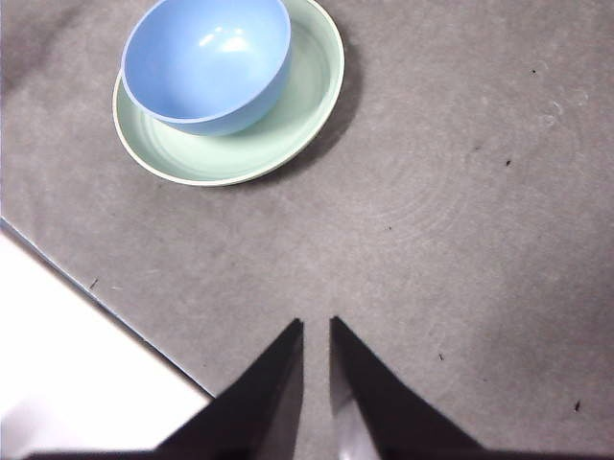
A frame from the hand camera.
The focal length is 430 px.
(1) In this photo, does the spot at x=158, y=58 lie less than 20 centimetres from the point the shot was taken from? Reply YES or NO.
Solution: NO
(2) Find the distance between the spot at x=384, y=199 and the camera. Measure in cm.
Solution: It's roughly 32.4 centimetres from the lens.
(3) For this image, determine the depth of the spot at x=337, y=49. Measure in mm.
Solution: Around 344 millimetres.
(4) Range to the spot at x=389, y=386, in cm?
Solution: The spot at x=389, y=386 sits about 8.4 centimetres away.
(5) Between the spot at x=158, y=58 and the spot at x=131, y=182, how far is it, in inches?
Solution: 4.2 inches or so.
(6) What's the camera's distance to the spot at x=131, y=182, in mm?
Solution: The camera is 372 millimetres from the spot at x=131, y=182.
